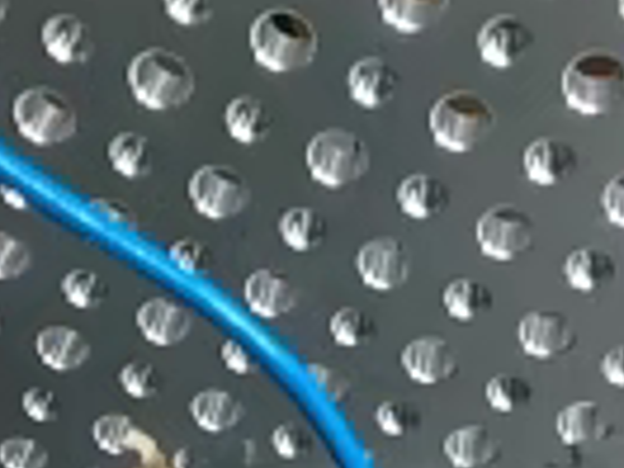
| range delta the point at (115, 390) minus the point at (309, 115) | 1.4 inches |
| the point at (555, 314) z distance from camera | 8.8 inches |
| shallower of the point at (153, 460) and the point at (456, 120) | the point at (456, 120) |
